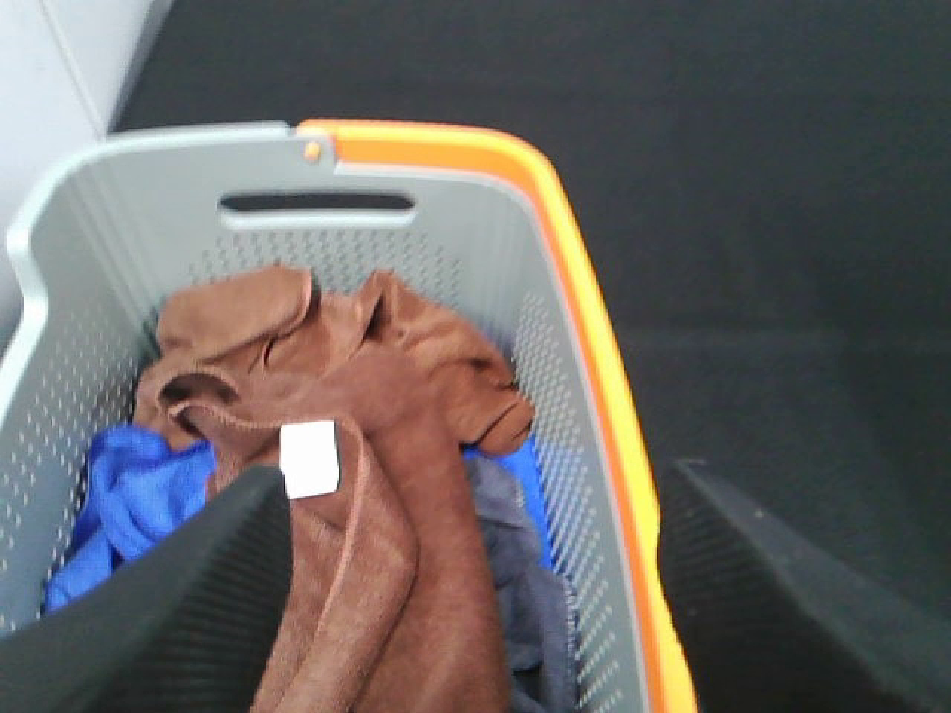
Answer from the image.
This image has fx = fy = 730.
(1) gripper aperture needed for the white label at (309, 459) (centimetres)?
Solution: around 2.7 cm
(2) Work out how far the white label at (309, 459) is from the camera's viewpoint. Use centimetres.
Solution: around 35.0 cm
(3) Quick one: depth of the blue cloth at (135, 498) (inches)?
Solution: around 14.5 in
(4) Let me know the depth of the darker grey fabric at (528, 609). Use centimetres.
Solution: around 35.3 cm
